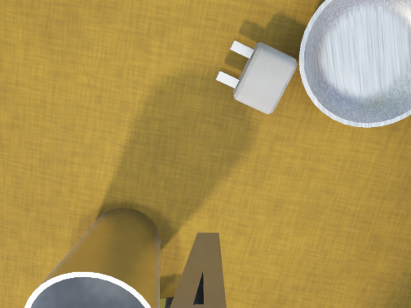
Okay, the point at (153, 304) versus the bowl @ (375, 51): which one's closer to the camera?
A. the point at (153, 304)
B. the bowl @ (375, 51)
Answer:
A. the point at (153, 304)
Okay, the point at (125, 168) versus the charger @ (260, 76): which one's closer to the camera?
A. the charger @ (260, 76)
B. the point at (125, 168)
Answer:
A. the charger @ (260, 76)
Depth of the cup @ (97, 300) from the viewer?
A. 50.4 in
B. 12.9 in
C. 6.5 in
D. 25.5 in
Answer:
B. 12.9 in
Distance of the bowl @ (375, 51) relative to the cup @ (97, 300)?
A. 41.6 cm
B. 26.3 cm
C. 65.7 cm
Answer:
B. 26.3 cm
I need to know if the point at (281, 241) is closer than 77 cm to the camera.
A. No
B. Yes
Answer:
B. Yes
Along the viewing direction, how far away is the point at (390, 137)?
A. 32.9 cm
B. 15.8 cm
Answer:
A. 32.9 cm
